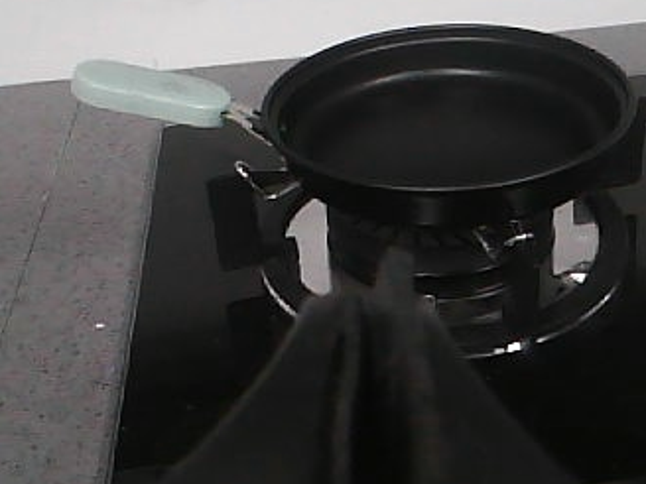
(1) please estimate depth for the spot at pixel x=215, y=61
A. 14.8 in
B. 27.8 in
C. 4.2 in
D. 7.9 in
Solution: B. 27.8 in
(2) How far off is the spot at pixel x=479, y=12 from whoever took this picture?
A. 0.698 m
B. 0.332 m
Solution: A. 0.698 m
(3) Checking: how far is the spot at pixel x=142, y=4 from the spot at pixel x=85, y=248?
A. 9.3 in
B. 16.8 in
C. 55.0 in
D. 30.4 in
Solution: A. 9.3 in
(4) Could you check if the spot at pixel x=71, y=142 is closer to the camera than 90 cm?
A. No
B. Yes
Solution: B. Yes
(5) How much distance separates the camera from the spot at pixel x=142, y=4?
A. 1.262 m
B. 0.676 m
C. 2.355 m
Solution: B. 0.676 m
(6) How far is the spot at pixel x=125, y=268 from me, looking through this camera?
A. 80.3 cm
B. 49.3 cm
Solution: B. 49.3 cm
